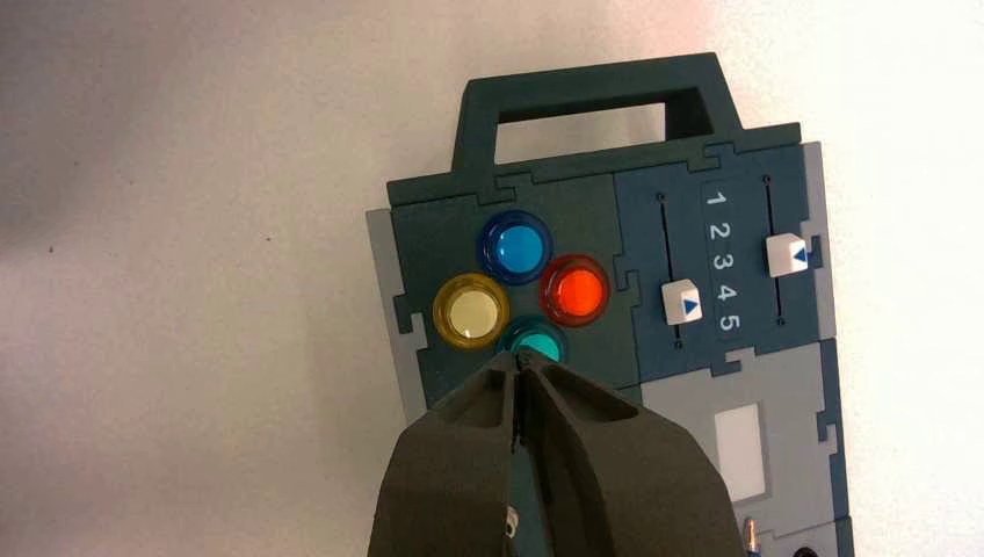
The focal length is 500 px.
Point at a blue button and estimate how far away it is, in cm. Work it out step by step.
Location: (521, 243)
Edge pixels: (519, 225), (519, 273)
Size in the image = 273 − 225 = 48 px
True size ≈ 2.0 cm
Depth = focal length × true size ÷ size in the image = 500 × 2.0 ÷ 48 = 20.8 cm
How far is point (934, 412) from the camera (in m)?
0.37
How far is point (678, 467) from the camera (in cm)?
7.4
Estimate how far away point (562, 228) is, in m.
0.22
